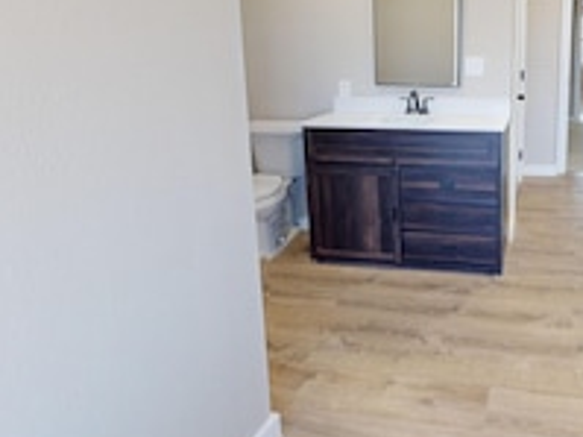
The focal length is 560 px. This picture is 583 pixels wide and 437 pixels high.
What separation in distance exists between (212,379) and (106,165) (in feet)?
2.33

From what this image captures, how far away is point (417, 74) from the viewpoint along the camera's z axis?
3.20 m

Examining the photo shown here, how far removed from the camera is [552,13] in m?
4.30

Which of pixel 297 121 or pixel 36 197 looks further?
pixel 297 121

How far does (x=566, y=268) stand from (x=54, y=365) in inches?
101

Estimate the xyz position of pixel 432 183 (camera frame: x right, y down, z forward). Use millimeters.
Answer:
(796, -200, 2949)

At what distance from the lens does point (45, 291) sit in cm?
124

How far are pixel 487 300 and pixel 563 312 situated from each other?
1.23 feet

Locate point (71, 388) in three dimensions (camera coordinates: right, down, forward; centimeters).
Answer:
(-36, 30, 133)

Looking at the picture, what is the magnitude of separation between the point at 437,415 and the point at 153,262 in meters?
1.18

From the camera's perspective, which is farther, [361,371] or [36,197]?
[361,371]

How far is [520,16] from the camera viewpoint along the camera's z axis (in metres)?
3.16

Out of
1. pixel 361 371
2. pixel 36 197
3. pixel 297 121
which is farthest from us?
pixel 297 121

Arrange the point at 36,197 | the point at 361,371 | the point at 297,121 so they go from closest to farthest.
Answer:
the point at 36,197
the point at 361,371
the point at 297,121

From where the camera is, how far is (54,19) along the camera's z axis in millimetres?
1149

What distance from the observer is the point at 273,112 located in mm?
3795

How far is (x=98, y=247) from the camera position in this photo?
1.33 m

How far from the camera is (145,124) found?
1.38 metres

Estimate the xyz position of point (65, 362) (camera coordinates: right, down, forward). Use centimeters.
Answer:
(-37, 24, 131)

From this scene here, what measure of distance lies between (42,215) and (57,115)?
7.1 inches

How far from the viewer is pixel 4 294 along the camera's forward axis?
3.86ft

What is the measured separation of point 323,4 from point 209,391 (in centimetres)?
245
